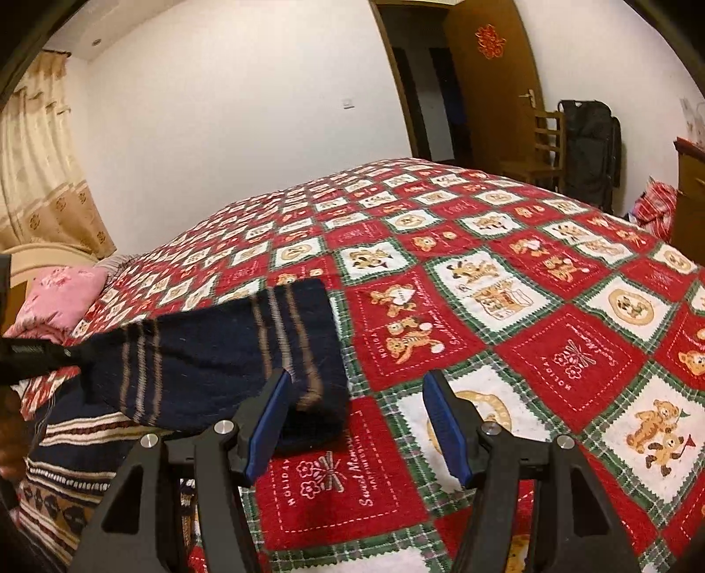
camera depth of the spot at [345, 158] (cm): 189.2
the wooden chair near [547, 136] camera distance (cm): 134.0
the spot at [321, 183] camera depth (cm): 102.7
